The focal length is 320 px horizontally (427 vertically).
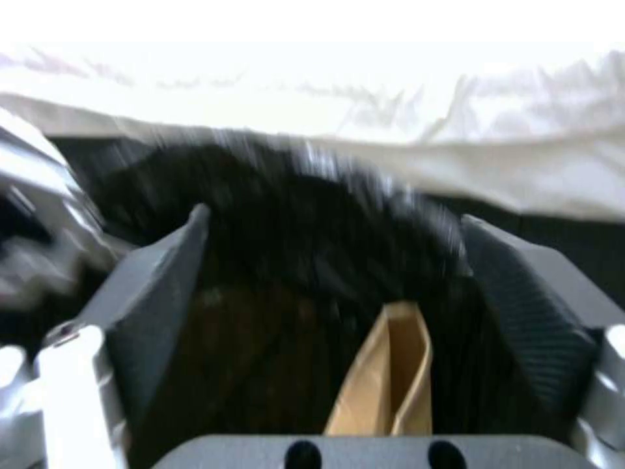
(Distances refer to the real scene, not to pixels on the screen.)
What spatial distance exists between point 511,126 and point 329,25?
24.6cm

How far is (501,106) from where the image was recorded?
37.9 cm

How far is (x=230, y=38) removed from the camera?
44.5 cm

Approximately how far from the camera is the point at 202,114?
18.29 inches

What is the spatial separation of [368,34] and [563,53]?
218 mm

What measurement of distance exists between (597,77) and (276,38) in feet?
1.245

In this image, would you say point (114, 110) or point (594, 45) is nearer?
point (594, 45)

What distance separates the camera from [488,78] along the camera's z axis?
1.236ft

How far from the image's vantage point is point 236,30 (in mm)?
444

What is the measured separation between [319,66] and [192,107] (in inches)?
7.55

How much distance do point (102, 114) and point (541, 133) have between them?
1.959 ft

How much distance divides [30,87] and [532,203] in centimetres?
72.0

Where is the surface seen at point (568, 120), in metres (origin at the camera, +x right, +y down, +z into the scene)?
(0.298, -0.095, 0.372)

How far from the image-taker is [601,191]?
0.402 meters

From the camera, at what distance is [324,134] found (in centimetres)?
43.3

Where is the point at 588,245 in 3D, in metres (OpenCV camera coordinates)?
(0.376, 0.017, 0.433)

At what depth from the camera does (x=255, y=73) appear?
43.9 centimetres

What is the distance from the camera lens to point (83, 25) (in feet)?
1.505

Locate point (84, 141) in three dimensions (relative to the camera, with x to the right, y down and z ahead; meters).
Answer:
(-0.368, -0.106, 0.514)
